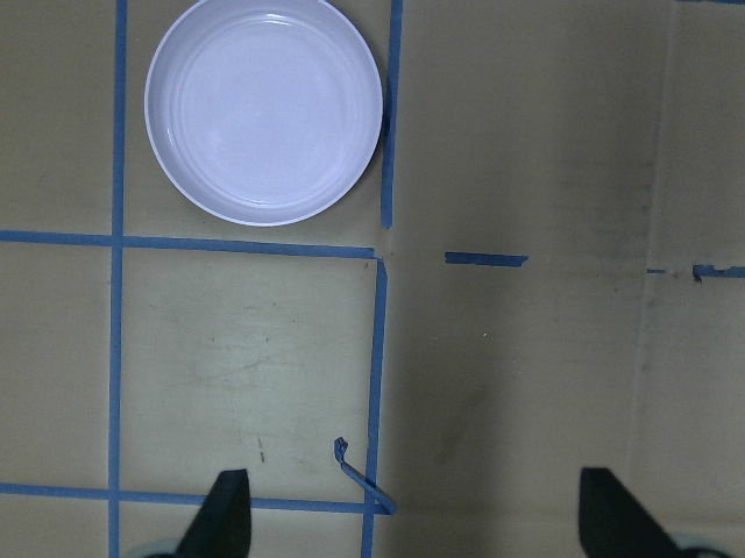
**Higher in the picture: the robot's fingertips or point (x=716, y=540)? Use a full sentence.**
In the picture, the robot's fingertips appear higher than point (x=716, y=540).

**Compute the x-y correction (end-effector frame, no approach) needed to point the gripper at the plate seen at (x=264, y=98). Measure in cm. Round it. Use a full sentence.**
The move is 11 centimetres to the left and 18 centimetres up.

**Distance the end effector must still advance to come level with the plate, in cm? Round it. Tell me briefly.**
About 33 centimetres, forward only.

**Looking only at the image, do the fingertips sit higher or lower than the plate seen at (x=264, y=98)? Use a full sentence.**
The fingertips are lower in the image.

